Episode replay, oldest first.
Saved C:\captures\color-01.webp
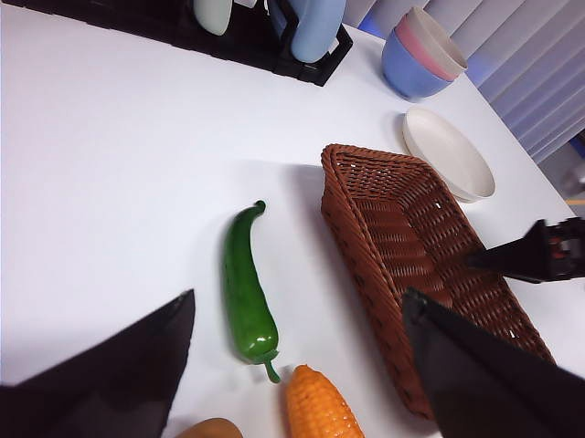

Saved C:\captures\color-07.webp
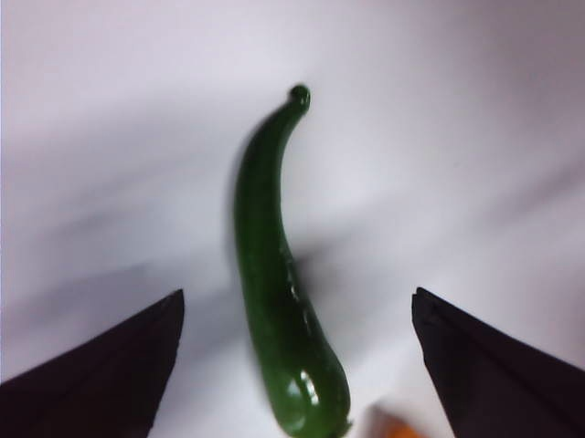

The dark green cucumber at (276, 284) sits 178 mm from the camera.
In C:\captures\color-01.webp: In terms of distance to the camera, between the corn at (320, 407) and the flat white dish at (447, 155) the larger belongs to the flat white dish.
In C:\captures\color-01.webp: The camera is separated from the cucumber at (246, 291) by 314 mm.
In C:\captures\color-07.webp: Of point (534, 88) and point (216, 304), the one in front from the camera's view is point (216, 304).
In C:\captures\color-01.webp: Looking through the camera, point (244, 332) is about 295 mm away.
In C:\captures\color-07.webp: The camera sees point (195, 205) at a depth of 207 mm.
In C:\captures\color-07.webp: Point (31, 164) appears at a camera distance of 196 mm.
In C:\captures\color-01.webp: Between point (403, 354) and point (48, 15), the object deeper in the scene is point (48, 15).
